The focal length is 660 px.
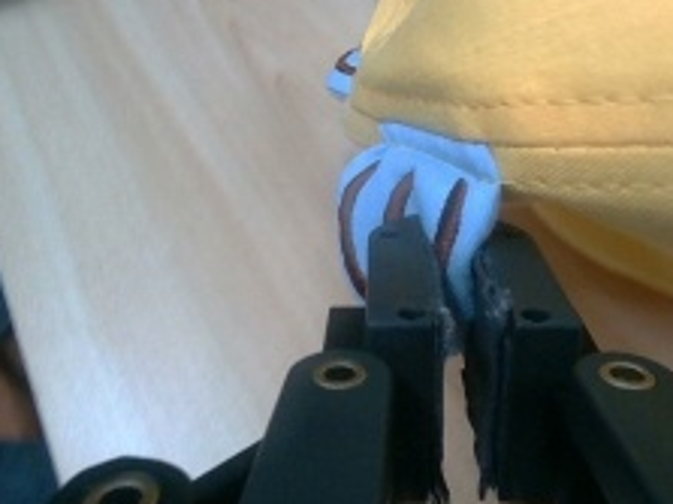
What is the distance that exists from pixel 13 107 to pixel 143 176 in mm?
82

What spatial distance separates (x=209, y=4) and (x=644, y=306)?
24.0 centimetres

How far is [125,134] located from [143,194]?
0.036 meters

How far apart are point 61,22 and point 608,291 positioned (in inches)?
11.00

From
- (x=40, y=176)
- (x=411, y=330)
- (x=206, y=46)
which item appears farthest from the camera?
(x=206, y=46)

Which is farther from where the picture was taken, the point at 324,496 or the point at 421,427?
the point at 421,427

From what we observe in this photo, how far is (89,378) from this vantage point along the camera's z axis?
203 mm

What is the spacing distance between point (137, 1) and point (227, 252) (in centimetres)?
17.1

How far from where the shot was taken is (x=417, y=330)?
7.8 cm

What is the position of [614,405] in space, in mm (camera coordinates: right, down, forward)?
(29, 16, 67)

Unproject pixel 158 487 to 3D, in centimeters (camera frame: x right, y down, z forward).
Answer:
(-1.6, 2.2, 6.2)

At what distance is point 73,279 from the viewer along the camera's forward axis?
8.95 inches

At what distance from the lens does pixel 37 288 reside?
227 mm

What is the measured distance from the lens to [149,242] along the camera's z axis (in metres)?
0.232

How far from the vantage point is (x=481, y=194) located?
99 millimetres

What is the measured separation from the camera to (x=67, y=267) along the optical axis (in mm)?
231

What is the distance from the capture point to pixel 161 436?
0.617 feet

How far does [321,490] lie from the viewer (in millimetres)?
58

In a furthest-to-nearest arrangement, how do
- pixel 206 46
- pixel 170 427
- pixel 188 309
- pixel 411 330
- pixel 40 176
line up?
pixel 206 46
pixel 40 176
pixel 188 309
pixel 170 427
pixel 411 330

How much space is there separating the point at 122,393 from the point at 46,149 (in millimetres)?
122

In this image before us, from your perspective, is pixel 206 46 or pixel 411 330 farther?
pixel 206 46

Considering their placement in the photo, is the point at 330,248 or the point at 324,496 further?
the point at 330,248

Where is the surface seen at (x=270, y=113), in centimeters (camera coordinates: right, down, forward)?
(-2.6, -5.5, 26.4)
